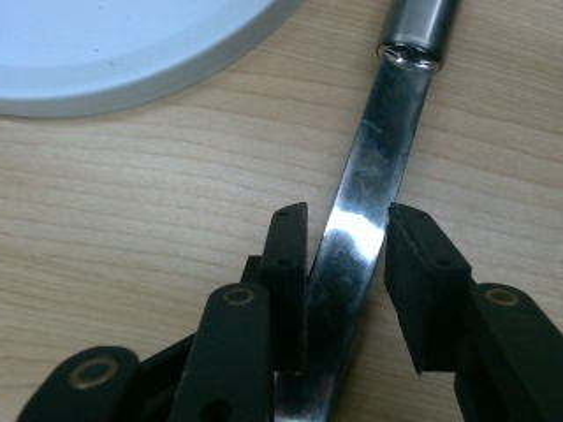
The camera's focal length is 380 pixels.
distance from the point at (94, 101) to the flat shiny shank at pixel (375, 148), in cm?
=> About 9.3 centimeters.
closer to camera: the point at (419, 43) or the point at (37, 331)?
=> The point at (419, 43).
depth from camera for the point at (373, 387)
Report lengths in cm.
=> About 11.0 centimeters.
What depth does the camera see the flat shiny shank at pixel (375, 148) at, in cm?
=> About 9.5 centimeters.
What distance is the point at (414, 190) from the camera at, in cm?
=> About 12.0 centimeters.
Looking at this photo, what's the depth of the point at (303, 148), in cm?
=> About 12.6 centimeters.
